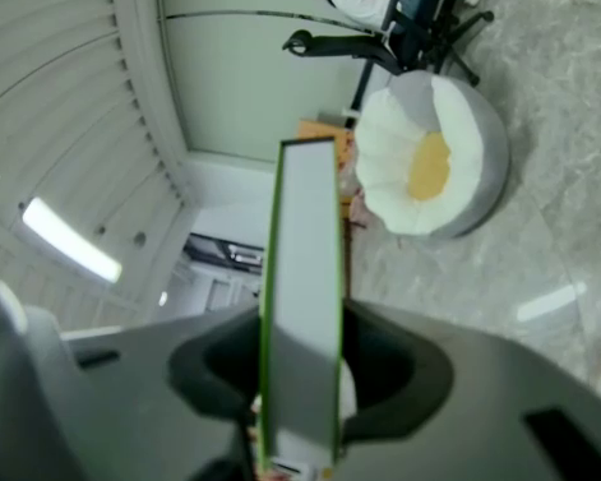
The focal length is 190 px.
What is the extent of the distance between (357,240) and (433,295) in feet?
4.654

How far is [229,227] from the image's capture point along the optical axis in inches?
148.12

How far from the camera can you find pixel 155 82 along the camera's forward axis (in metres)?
1.328

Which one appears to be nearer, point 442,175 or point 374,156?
point 442,175

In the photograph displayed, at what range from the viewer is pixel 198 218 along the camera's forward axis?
144.45 inches

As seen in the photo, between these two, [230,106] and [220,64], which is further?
[230,106]

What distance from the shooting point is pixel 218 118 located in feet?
6.215

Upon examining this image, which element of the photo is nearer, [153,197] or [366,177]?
[366,177]

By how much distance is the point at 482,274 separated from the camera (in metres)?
0.655

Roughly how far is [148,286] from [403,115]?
11.208 ft

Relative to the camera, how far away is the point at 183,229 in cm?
292.5

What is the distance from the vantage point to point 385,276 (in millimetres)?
1552

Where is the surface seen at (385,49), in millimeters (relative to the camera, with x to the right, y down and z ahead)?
(472, -1037, 682)

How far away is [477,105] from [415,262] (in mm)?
990

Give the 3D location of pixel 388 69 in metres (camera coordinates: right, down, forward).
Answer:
(0.536, -1.019, 0.815)

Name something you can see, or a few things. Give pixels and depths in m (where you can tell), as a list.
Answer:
- seat (430, 162): 0.789 m
- book (304, 294)

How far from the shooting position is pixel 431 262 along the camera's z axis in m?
1.017

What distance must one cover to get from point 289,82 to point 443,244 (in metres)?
1.887
